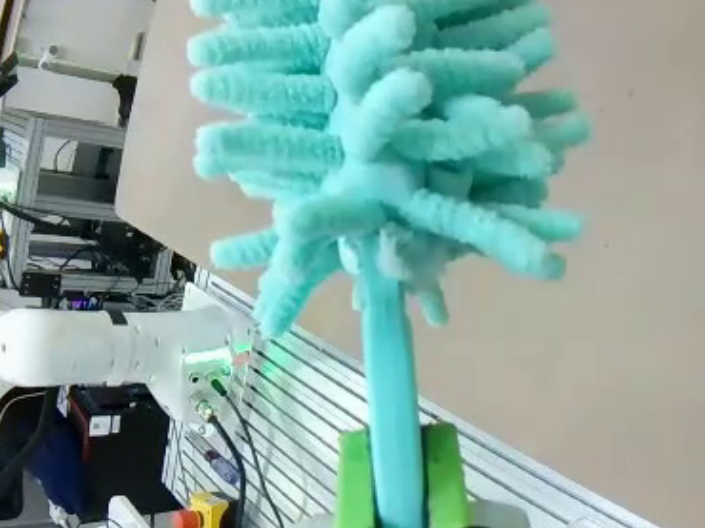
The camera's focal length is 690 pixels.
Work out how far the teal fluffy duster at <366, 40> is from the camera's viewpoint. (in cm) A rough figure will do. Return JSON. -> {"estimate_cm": 11}
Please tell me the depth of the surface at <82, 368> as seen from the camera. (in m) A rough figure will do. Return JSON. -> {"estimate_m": 0.89}
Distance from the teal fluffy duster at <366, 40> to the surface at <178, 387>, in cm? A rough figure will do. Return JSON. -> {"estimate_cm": 97}
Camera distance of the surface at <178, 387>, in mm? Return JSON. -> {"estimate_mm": 1015}
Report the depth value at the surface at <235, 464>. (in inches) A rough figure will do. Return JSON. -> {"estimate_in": 41}
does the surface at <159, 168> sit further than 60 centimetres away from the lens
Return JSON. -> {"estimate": true}
